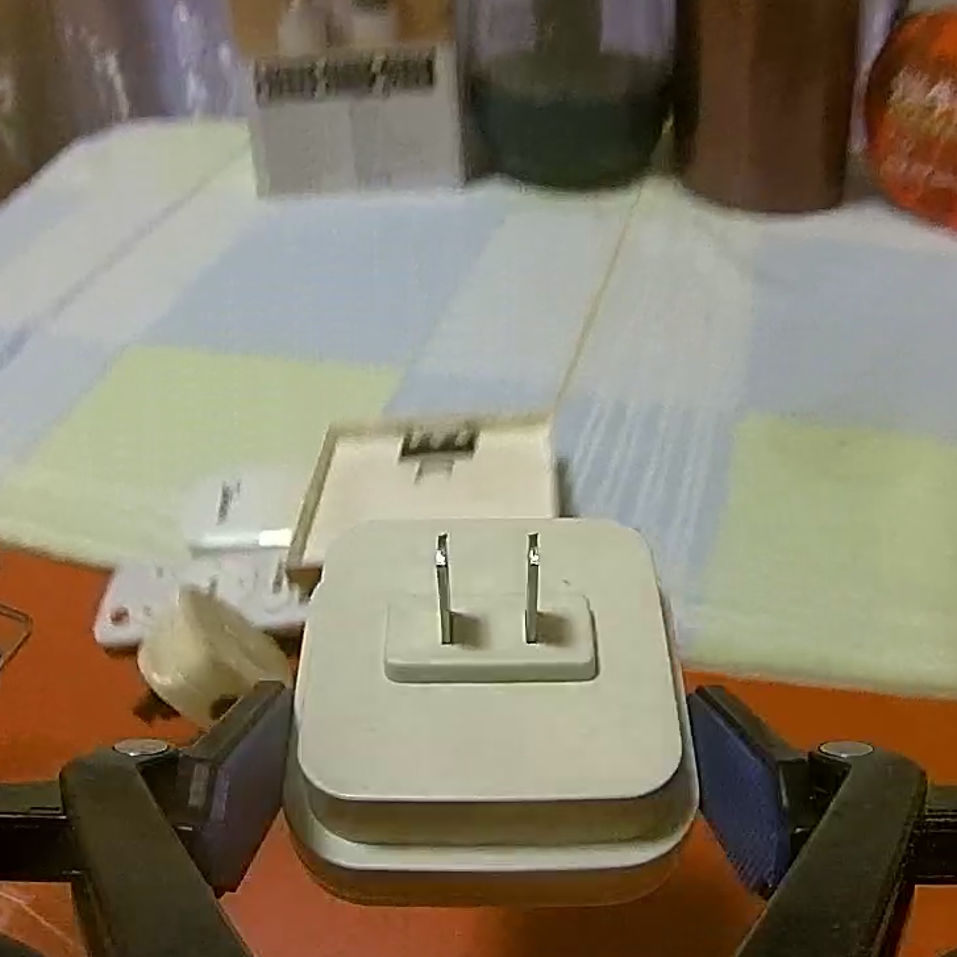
(1) Measure the width of the white plug adapter from the image. Measure in millimeters. No need to be exact. Leave out the unit.
Solution: 50
(2) Is the white plug adapter nearer to the camera than the orange sheet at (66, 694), or the other way round?
Solution: white plug adapter
(3) distance the white plug adapter at (490, 687) and the orange sheet at (66, 694)
Measure in millimeters. No need to be exact. Leave out the unit.
Solution: 230
